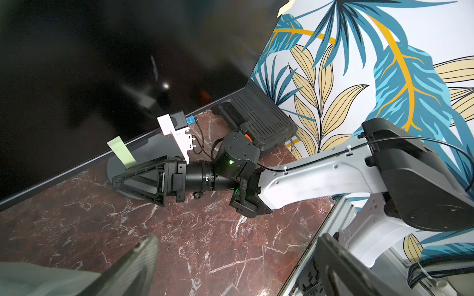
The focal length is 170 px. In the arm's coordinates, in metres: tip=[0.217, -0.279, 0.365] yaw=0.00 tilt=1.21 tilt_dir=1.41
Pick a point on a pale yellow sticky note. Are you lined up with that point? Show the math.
Pale yellow sticky note: at (116, 144)
Where the gripper would land if it went straight down: (170, 284)
Gap right in the image ≈ -0.139 m
Gap up in the image ≈ 0.150 m
Image right, in the arm's axes = (cos(yaw), sin(yaw)) = (cos(0.00), sin(0.00)) = (1.000, 0.000)
Image up, in the arm's axes = (-sin(yaw), cos(yaw)) = (0.000, 1.000)
Move = gap right * image right + gap up * image up = -0.139 * (1.000, 0.000) + 0.150 * (0.000, 1.000) = (-0.139, 0.150) m
New position = tip + move = (0.217, -0.279) + (-0.139, 0.150) = (0.078, -0.129) m
Distance to move = sqrt((-0.139)^2 + 0.150^2) = 0.205 m
Lined up (within 0.02 m)? 0.205 >= 0.02, so no
